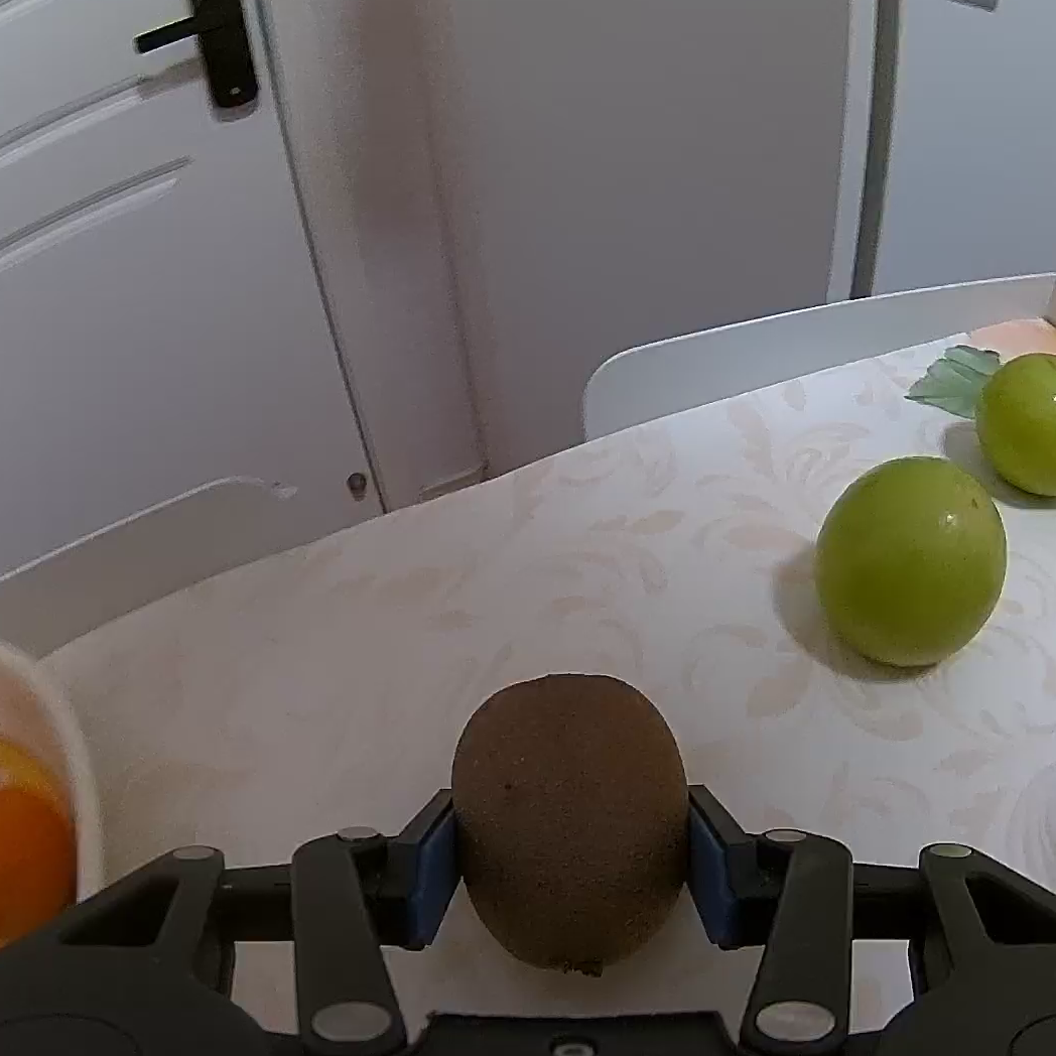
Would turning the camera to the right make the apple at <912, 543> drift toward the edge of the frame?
no
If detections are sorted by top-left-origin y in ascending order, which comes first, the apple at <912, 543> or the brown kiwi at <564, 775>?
the apple
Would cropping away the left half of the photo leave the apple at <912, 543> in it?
yes
